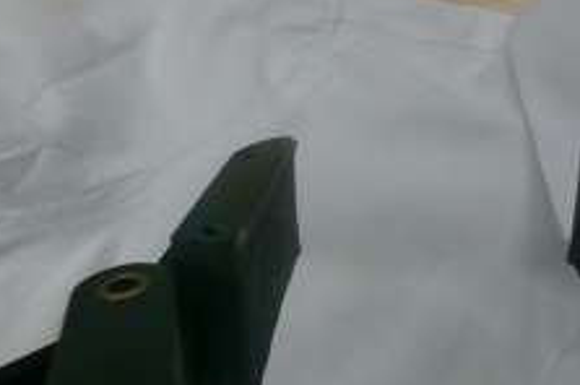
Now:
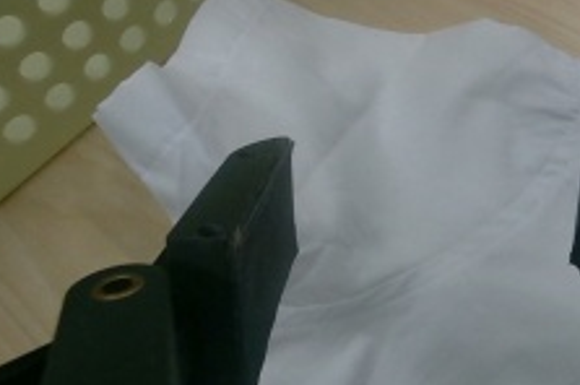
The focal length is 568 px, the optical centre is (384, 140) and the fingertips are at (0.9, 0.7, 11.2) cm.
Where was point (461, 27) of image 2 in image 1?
out of view
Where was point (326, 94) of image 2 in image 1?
[77, 33]
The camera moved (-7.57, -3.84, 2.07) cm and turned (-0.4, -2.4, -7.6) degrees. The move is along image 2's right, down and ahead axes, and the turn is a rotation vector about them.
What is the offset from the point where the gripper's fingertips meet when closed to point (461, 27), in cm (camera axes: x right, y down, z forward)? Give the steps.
Same point in image 1: out of view, so can't triangulate
Estimated depth ≈ 22.1 cm
Right of the camera = (x - centre x) × depth / focal length = (461 - 384) × 22.1 / 568 = 3.0 cm
Down from the camera = (y - centre y) × depth / focal length = (27 - 140) × 22.1 / 568 = -4.4 cm
Offset = (right, down, depth) - fingertips = (3.0, -4.4, 22.1) - (0.9, 0.7, 11.2) = (2.1, -5.1, 10.9) cm
If I closed now, would that point be between the fingertips? no
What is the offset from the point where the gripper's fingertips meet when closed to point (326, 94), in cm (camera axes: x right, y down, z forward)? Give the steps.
Same point in image 1: (77, 33)
Lens distortion: small
Without the rotation = (77, 33) rotated by (0.4, 2.4, 7.6) degrees = (123, -6)
Shift in x = 123 - 326 = -203 px
Pixels from centre = 123 - 384 = -261 px
Depth = (focal length × move right - pixels from centre × move ahead) / shift = (568 × (-7.57) - (-261) × 2.07) / (-203) = (-4299.76 - (-540.27)) / (-203) = -3759.49 / (-203) = 18.5 cm
Right of the camera = (x - centre x) × depth / focal length = (326 - 384) × 18.5 / 568 = -1.9 cm
Down from the camera = (y - centre y) × depth / focal length = (94 - 140) × 18.5 / 568 = -1.5 cm
Offset = (right, down, depth) - fingertips = (-1.9, -1.5, 18.5) - (0.9, 0.7, 11.2) = (-2.8, -2.2, 7.3) cm
If I closed now, would that point be between the fingertips? no
